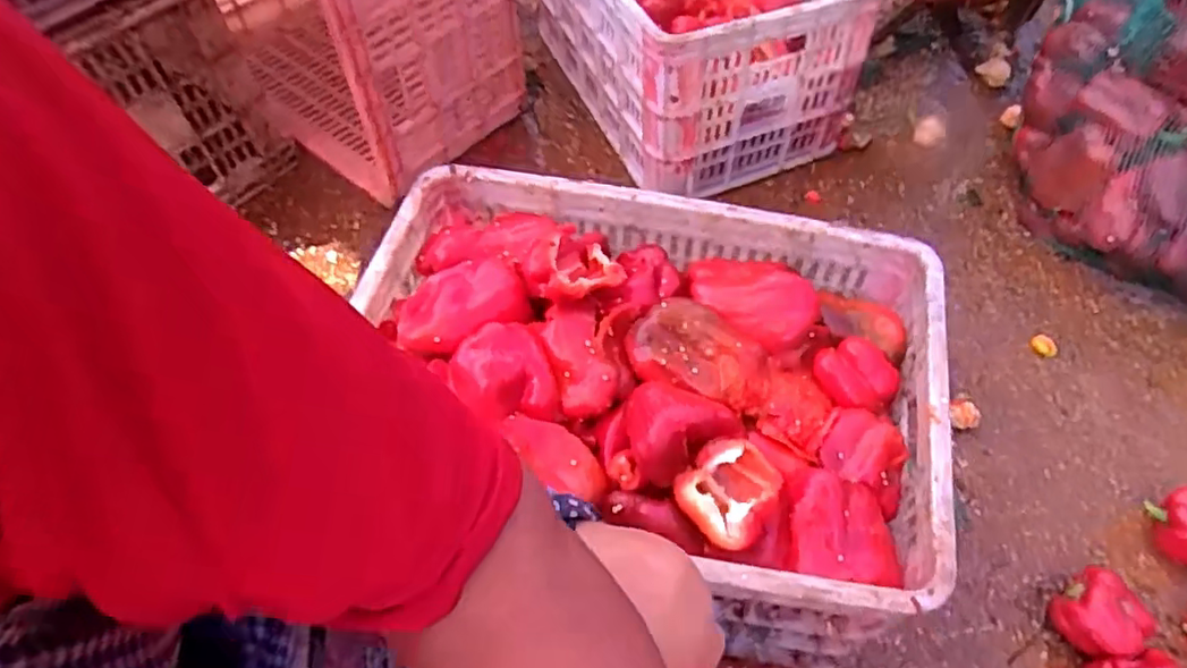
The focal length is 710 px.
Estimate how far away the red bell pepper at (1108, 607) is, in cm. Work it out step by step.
Edges: (1074, 577), (1140, 654)
Real size ≈ 10.8 cm
Size in the image = √((1140 - 1074)² + (654 - 577)²) = 101 px
Distance = focal length × real size / size in the image = 710 × 10.8 / 101 = 75.9 cm
